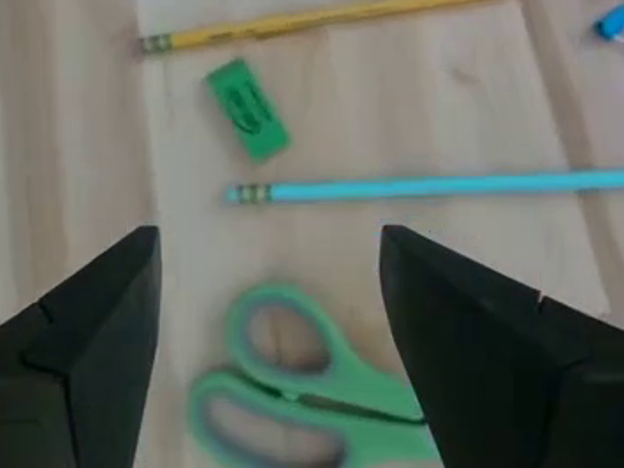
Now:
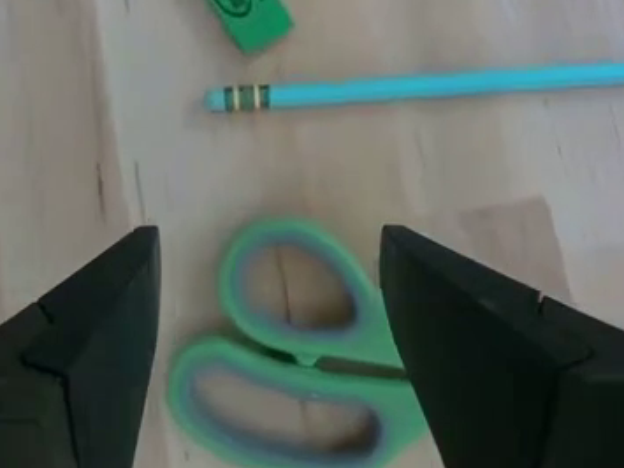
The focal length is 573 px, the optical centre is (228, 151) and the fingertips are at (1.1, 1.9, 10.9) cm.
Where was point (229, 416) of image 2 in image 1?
[231, 435]
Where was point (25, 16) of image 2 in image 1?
[98, 128]
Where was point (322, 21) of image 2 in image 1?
[313, 138]
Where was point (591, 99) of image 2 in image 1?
[526, 202]
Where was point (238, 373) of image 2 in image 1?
[239, 403]
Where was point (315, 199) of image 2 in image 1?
[304, 273]
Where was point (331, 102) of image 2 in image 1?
[318, 199]
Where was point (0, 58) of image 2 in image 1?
[79, 158]
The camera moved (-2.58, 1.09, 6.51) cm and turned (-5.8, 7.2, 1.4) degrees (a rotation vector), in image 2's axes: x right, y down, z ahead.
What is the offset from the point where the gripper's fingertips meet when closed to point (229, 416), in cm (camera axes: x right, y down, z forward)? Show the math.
Same point in image 1: (231, 435)
Lens distortion: small
Without the rotation = (231, 435) rotated by (5.8, -7.2, -1.4) degrees = (166, 368)
Disparity in x = 166 − 229 = -63 px
Pixels from centre = 166 − 228 = -62 px
Depth = (focal length × move right − pixels from centre × move ahead) / disparity = (573 × (-2.58) − (-62) × 6.51) / (-63) = (-1478.34 − (-403.62)) / (-63) = -1074.72 / (-63) = 17.1 cm
Right of the camera = (x − centre x) × depth / focal length = (229 − 228) × 17.1 / 573 = 0.0 cm
Down from the camera = (y − centre y) × depth / focal length = (416 − 151) × 17.1 / 573 = 7.9 cm
From the fingertips = (right, down, depth) − fingertips = (0.0, 7.9, 17.1) − (1.1, 1.9, 10.9) = (-1.1, 6.0, 6.2) cm
Would closing now pinch that exact spot? no
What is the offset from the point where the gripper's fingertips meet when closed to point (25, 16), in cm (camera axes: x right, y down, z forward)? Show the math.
Same point in image 1: (98, 128)
Lens distortion: small
Without the rotation = (98, 128) rotated by (5.8, -7.2, -1.4) degrees = (17, 72)
Disparity in y = 72 − 16 = 56 px
Pixels from centre = 72 − 151 = -79 px
Depth = (focal length × move down − pixels from centre × move ahead) / disparity = (573 × 1.09 − (-79) × 6.51) / 56 = (624.57 − (-514.29)) / 56 = 1138.86 / 56 = 20.3 cm
Right of the camera = (x − centre x) × depth / focal length = (25 − 228) × 20.3 / 573 = -7.2 cm
Down from the camera = (y − centre y) × depth / focal length = (16 − 151) × 20.3 / 573 = -4.8 cm
From the fingertips = (right, down, depth) − fingertips = (-7.2, -4.8, 20.3) − (1.1, 1.9, 10.9) = (-8.3, -6.7, 9.4) cm
Would closing now pinch that exact spot? no
